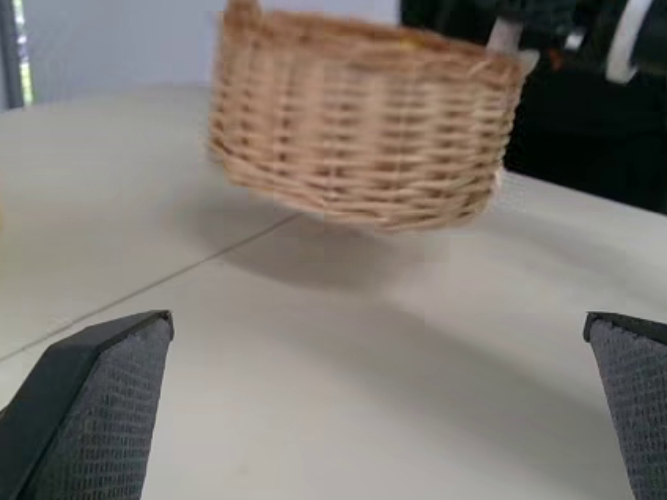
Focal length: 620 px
Say which is more distant from the camera: the point at <664, 441> or the point at <323, 54>. Answer: point at <323, 54>
Which is further off, the point at <63, 392> or the point at <219, 58>? Answer: point at <219, 58>
how far the point at <96, 456> from the point at <323, 54>
[inches] Number only. Answer: 11.2
What depth does the camera see the point at <21, 393> at in inches? Number only. Answer: 2.7
How far do you reckon the point at <219, 58> is from the point at <21, 393> in inches? Number only. Answer: 12.6
Determine whether the point at <96, 456> is positioned at a distance of less than 2 inches from the camera. Answer: no
Give me the direct distance from the point at <63, 392> to the point at <41, 477>. [inches] Number only. Answer: 0.4
